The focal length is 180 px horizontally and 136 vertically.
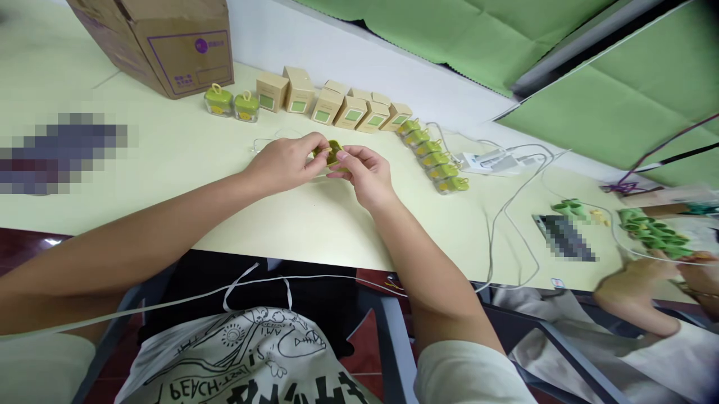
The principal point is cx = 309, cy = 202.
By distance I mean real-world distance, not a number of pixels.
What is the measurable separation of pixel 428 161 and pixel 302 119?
1.095ft

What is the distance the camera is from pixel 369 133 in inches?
18.17

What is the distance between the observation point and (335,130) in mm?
431

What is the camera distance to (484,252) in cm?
39.1

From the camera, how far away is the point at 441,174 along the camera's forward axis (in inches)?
16.53

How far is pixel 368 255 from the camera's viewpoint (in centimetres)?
30.8

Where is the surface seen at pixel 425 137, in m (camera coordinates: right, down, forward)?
(0.294, -0.221, 0.452)

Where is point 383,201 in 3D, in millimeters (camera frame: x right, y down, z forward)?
(105, -3, 253)

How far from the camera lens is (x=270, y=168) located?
0.728 ft

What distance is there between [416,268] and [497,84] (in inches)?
26.17

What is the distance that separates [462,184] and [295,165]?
0.402 meters

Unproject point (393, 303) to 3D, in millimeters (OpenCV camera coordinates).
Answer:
(191, 301, 403)

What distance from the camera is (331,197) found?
1.113 ft

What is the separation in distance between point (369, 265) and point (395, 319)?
0.695 ft

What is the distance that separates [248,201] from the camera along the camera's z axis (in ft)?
0.763

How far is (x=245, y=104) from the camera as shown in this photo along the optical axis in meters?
0.336
